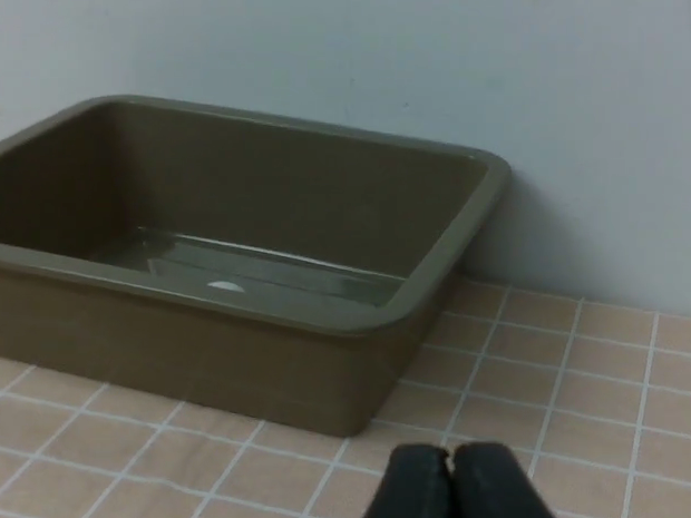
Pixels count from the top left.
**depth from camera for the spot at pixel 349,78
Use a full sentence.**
The spot at pixel 349,78 appears at a camera distance of 643 mm.

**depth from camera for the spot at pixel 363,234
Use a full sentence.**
The spot at pixel 363,234 appears at a camera distance of 668 mm.

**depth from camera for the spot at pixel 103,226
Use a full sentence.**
The spot at pixel 103,226 appears at a camera distance of 705 mm.

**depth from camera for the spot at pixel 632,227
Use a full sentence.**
The spot at pixel 632,227 appears at a camera distance of 618 mm.

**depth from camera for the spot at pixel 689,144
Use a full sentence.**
The spot at pixel 689,144 appears at a camera distance of 578 mm.

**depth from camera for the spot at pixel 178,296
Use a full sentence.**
The spot at pixel 178,296 appears at a camera distance of 479 mm.

